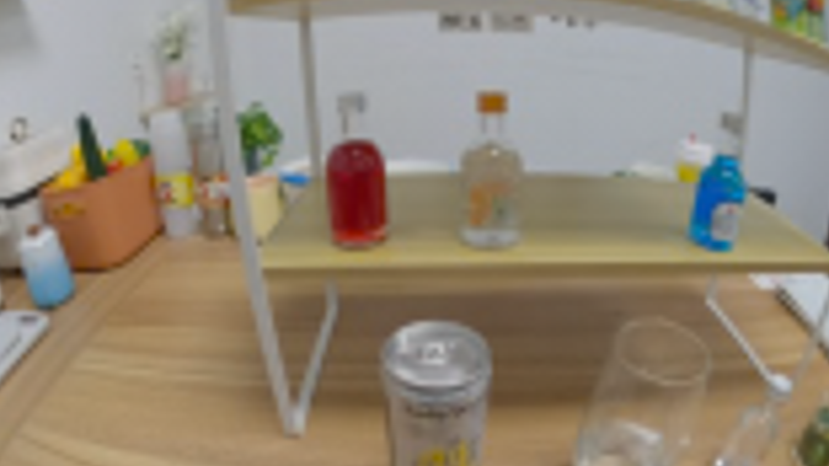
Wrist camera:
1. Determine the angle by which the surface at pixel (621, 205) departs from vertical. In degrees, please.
89
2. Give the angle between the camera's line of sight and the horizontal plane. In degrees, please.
24
